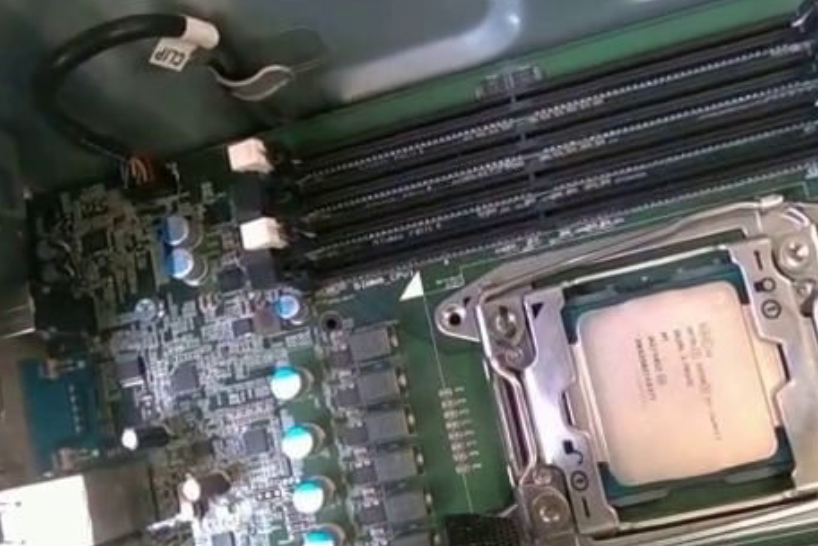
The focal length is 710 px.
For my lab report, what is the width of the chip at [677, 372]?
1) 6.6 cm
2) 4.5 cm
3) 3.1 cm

2) 4.5 cm

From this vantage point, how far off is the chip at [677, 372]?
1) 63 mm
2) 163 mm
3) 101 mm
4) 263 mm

2) 163 mm

